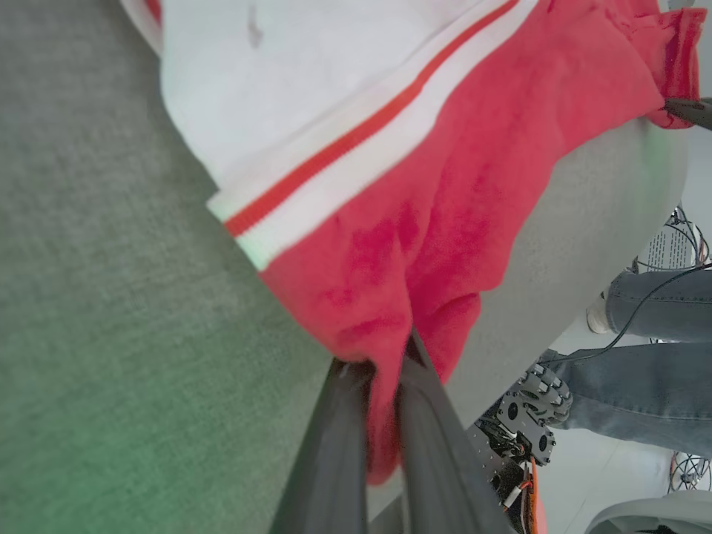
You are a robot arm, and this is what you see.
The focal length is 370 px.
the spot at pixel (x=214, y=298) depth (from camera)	10.3 cm
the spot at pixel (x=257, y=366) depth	11.3 cm
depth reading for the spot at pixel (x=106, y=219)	8.9 cm
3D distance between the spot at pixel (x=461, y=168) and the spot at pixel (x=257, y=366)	10.7 cm
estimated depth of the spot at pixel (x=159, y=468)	10.2 cm
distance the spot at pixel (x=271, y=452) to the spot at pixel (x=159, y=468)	3.1 cm
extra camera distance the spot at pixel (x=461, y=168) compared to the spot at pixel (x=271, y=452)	2.8 cm
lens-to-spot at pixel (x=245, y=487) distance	11.7 cm
